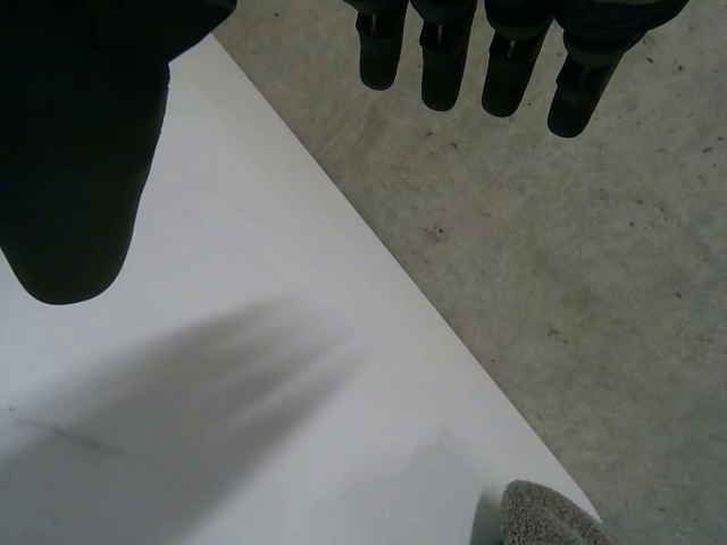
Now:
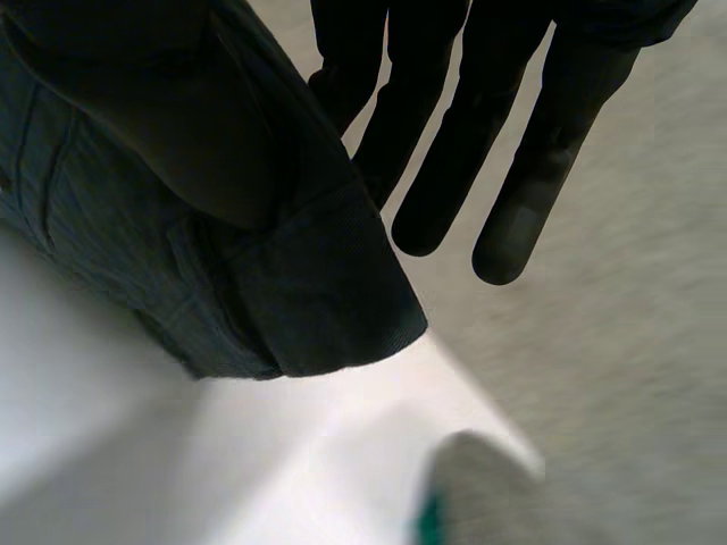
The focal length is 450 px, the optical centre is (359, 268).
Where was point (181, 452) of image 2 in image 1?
[106, 509]
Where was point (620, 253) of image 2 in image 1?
[720, 260]
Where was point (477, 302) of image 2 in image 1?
[529, 313]
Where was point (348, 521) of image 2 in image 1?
out of view
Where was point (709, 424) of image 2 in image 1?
out of view
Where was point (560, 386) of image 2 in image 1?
[630, 423]
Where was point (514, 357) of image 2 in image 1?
[572, 383]
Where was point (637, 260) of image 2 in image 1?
out of view
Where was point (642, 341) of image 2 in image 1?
out of view
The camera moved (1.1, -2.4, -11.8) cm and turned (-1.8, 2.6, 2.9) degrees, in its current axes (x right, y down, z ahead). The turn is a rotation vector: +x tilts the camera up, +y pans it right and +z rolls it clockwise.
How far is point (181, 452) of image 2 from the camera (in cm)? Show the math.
In image 1: (106, 509)
Lens distortion: small
Without the rotation = (106, 509) rotated by (1.8, -2.6, -2.9) degrees = (95, 510)
Shift in x = 95 - 181 = -86 px
Pixels from centre = 95 - 359 = -264 px
Depth = (focal length × move right - pixels from centre × move ahead) / shift = (450 × 1.1 - (-264) × (-11.8)) / (-86) = (495 - 3115.2) / (-86) = -2620.2 / (-86) = 30.5 cm
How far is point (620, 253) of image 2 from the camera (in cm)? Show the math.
In image 1: (720, 260)
Lens distortion: small
Without the rotation = (720, 260) rotated by (1.8, -2.6, -2.9) degrees = (687, 229)
Shift in x = 687 - 620 = 67 px
Pixels from centre = 687 - 359 = 328 px
Depth = (focal length × move right - pixels from centre × move ahead) / shift = (450 × 1.1 - 328 × (-11.8)) / 67 = (495 - (-3870.4)) / 67 = 4365.4 / 67 = 65.2 cm
